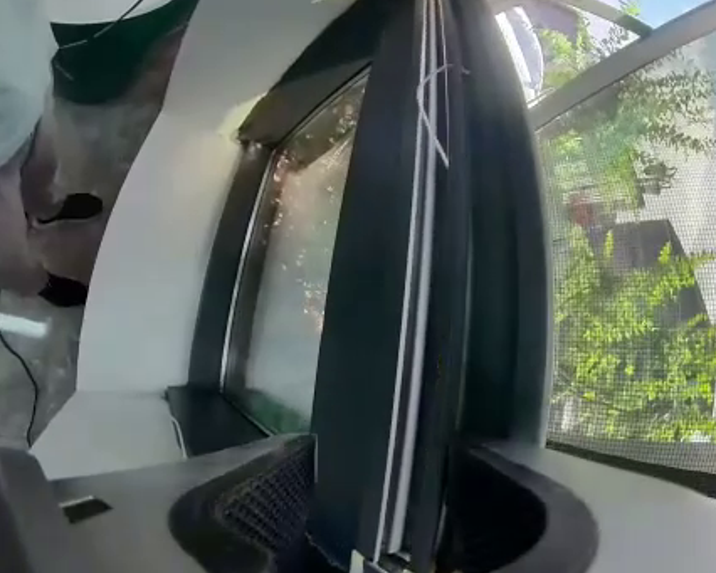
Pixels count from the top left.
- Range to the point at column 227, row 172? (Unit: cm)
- ~71 centimetres
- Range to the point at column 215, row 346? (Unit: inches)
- ~24 inches
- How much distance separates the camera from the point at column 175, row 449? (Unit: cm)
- ~33 centimetres
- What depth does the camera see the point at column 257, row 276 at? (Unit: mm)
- ~689 millimetres
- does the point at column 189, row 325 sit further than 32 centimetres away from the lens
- yes
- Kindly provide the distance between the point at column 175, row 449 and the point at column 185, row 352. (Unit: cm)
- ~32 centimetres
